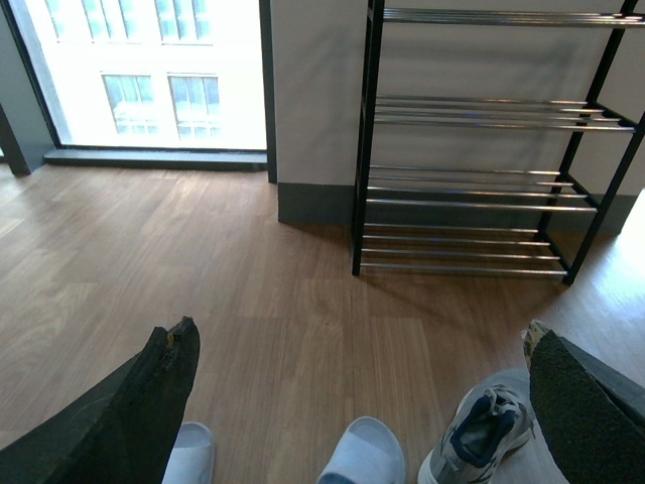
(1) Quick one: depth of point x=560, y=287?
(1) 1755 millimeters
(2) 898 millimeters
(3) 6707 millimeters
(4) 3431 millimeters
Solution: 2
(2) I want to know how far point x=78, y=232 is from the camera.
(1) 1072 millimeters
(2) 311 millimeters
(3) 577 millimeters
Solution: 1
(3) From this vantage point, how far off is point x=371, y=418?
(1) 403 millimeters
(2) 827 millimeters
(3) 1184 millimeters
(4) 578 millimeters
Solution: 4
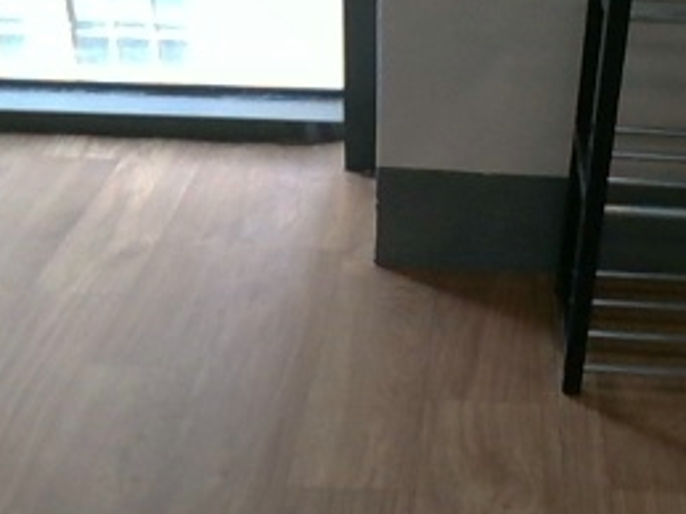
(4) Quick one: depth of point x=101, y=168?
(1) 896 millimeters
(2) 1460 millimeters
Solution: 2
(5) I want to know how far point x=276, y=441 is from the camera.
(1) 907 millimeters
(2) 513 millimeters
Solution: 1
(6) From this vantage point, how far off is point x=215, y=308?
(1) 1115 millimeters
(2) 378 millimeters
(3) 649 millimeters
(4) 220 millimeters
Solution: 1
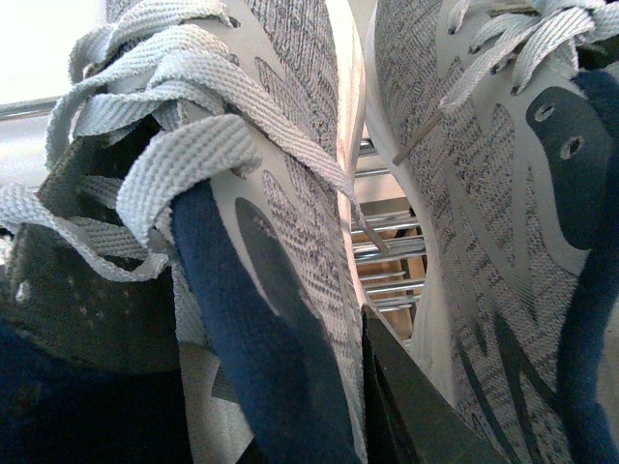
(7) Quick one: depth of the held sneaker at x=281, y=194?
(1) 32 millimeters
(2) 69 millimeters
Solution: 2
(8) I want to know how far point x=197, y=65 is from the camera.
(1) 63 millimeters
(2) 100 millimeters
Solution: 1
(9) From this vantage point, how far off is point x=457, y=304?
(1) 217 millimeters
(2) 109 millimeters
(3) 432 millimeters
Solution: 2
